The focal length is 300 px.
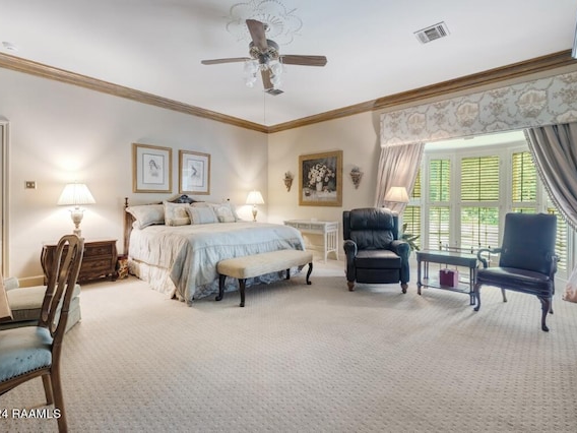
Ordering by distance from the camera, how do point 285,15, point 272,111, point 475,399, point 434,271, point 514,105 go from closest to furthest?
1. point 475,399
2. point 285,15
3. point 514,105
4. point 434,271
5. point 272,111

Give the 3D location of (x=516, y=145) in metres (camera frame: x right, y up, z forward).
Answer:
(3.49, 1.08, 4.56)

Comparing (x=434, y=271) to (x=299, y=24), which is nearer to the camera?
(x=299, y=24)

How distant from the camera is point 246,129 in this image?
689cm

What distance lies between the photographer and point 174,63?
403 cm

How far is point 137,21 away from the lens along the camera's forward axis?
10.2 feet

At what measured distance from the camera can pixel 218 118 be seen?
20.6 ft

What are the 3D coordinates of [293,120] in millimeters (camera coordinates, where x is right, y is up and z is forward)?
(104, 2115, 6664)

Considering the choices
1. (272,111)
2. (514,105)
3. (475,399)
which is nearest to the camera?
(475,399)

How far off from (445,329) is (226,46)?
12.7ft

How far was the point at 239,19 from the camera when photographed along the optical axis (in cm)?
308

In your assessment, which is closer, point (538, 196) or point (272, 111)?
point (538, 196)

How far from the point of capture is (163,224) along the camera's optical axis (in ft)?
16.4

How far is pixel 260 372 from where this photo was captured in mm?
2129

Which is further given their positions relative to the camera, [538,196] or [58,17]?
[538,196]

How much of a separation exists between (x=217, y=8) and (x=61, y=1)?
1.42m

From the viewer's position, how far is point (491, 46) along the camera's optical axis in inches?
137

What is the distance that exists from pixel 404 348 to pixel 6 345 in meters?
2.55

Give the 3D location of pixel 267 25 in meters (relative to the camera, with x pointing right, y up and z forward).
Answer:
(-0.21, 1.94, 3.09)

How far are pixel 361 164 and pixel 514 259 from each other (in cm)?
301

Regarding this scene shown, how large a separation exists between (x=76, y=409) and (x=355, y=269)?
3061 millimetres

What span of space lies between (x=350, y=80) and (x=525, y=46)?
211 cm

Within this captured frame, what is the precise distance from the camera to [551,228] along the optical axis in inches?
125
